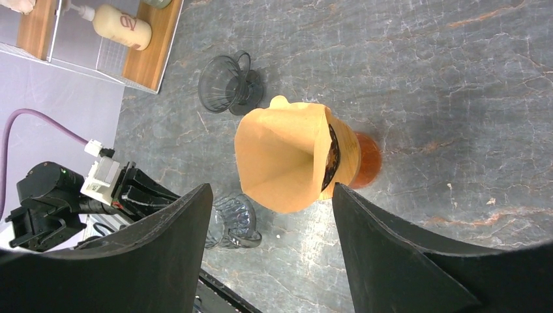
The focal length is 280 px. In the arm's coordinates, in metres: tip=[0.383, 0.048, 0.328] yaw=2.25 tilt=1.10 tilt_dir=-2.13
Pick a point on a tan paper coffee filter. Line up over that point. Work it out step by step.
Tan paper coffee filter: at (283, 140)
Going straight down, the gripper lands at: (389, 188)
Error right in the image ≈ -0.078 m
Error up in the image ≈ 0.054 m
Image right, in the arm's axes = (cos(yaw), sin(yaw)) = (cos(2.25), sin(2.25)) = (-0.628, 0.778)
Image up, in the arm's axes = (-sin(yaw), cos(yaw)) = (-0.778, -0.628)
Move = error right × image right + error up × image up = -0.078 × (-0.628, 0.778) + 0.054 × (-0.778, -0.628) = (0.007, -0.095) m
Goal = tip + move = (0.383, 0.048) + (0.007, -0.095) = (0.390, -0.047) m
Length of the move = √(0.007² + (-0.095)²) = 0.095 m
Lined up to begin with (within 0.02 m)? 0.095 ≥ 0.02, so no
